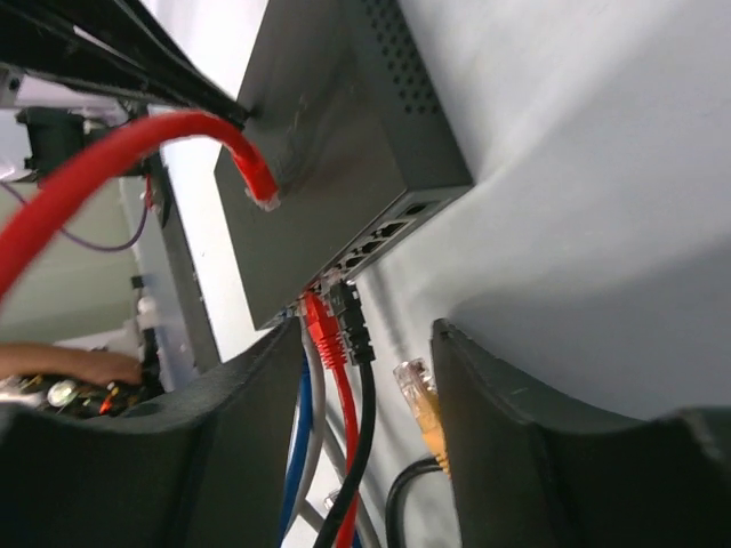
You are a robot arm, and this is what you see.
Pixel (327, 25) or pixel (139, 341), which one's closer?
Answer:
Pixel (327, 25).
How far off is the yellow plug located at (416, 394) from whoever took this picture? No need to be exact.
Answer:
Around 6 inches.
Could you estimate how far pixel (368, 360) is from the camera? No need to be exact.
Answer:
Around 7 inches.
If you measured straight from the yellow plug located at (416, 394) to pixel (481, 93) with a ruler, what would you get? No need to be exact.
Answer:
Around 4 inches.
Less than 2 inches from the camera: is that where pixel (700, 139) is? (yes/no)
Answer:
No.
Depth of pixel (123, 27) from the viewer? No need to be exact.
Answer:
Around 6 inches.
From the viewpoint of this shot, is pixel (505, 65) under 3.1 inches away? (yes/no)
Answer:
No.
